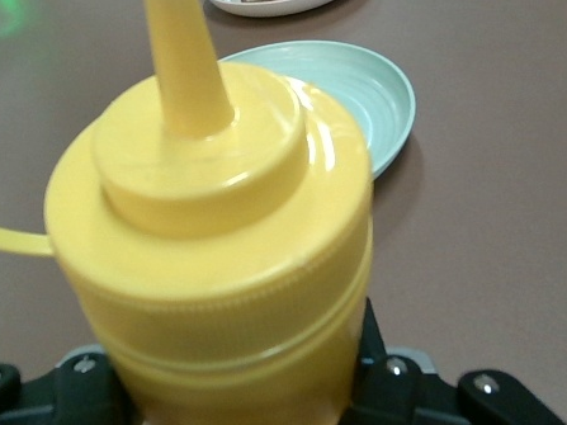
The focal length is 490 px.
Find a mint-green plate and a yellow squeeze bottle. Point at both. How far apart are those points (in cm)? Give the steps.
Mint-green plate: at (362, 78), depth ≈ 38.5 cm
Yellow squeeze bottle: at (207, 207), depth ≈ 7.8 cm
Gap in the image plane ≈ 9.0 cm
Depth gap = 38.5 − 7.8 = 30.7 cm
Straight-line distance = √(gap in the image plane² + depth gap²) = √(9.0² + 30.7²) = 32.0 cm
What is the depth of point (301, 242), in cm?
8.0
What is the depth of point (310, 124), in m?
0.098
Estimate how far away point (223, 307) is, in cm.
7.7
